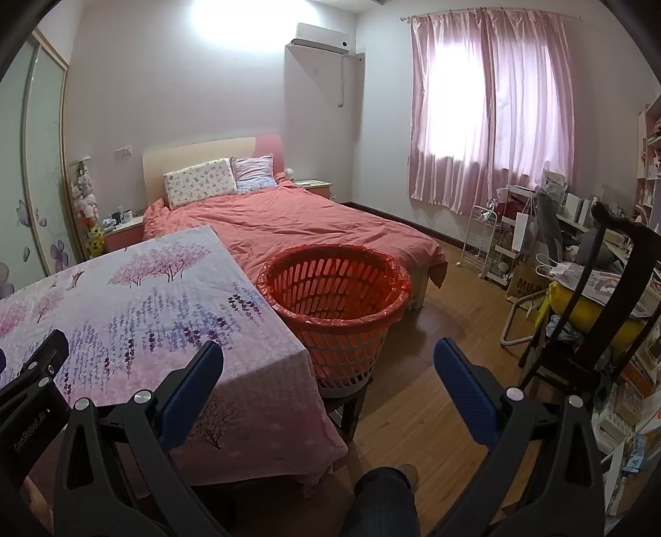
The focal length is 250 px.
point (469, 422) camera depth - 0.07 metres
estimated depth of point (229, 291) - 0.38 metres
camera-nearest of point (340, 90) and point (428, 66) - Point (428, 66)
